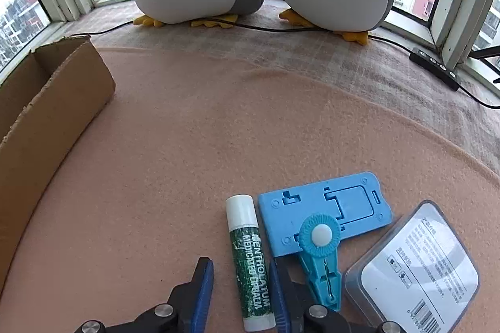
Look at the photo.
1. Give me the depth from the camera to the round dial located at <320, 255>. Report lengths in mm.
105 mm
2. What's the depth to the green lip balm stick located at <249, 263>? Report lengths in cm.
11.5 cm
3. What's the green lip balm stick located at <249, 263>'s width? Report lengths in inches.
0.6 in
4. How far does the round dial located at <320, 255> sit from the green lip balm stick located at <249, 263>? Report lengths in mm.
34 mm
